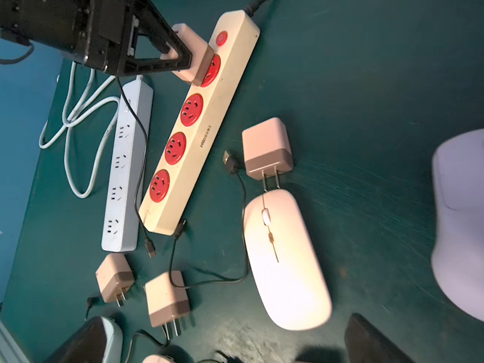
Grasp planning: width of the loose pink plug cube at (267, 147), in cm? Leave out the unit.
4

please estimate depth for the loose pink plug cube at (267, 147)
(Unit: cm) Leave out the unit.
23

